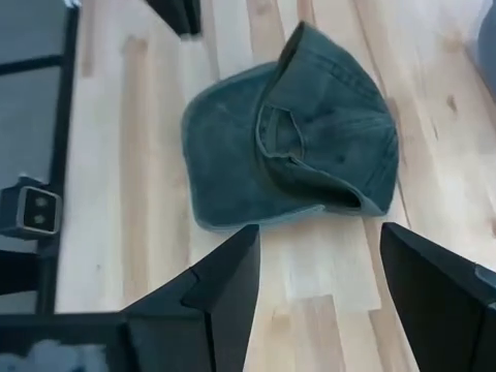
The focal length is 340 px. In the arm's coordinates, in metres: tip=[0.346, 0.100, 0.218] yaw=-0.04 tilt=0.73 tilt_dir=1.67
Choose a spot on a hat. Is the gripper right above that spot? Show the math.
Hat: pixel (290, 138)
Spot straight below the gripper: (338, 290)
Error right in the image ≈ -0.043 m
Error up in the image ≈ 0.155 m
Image right, in the arm's axes = (cos(yaw), sin(yaw)) = (cos(-0.04), sin(-0.04)) = (0.999, -0.040)
Image up, in the arm's axes = (-sin(yaw), cos(yaw)) = (0.040, 0.999)
Move = error right × image right + error up × image up = -0.043 × (0.999, -0.040) + 0.155 × (0.040, 0.999) = (-0.037, 0.157) m
New position = tip + move = (0.346, 0.100) + (-0.037, 0.157) = (0.309, 0.257) m
Length of the move = √((-0.037)² + 0.157²) = 0.161 m
Lined up (within 0.02 m)? 0.161 ≥ 0.02, so no
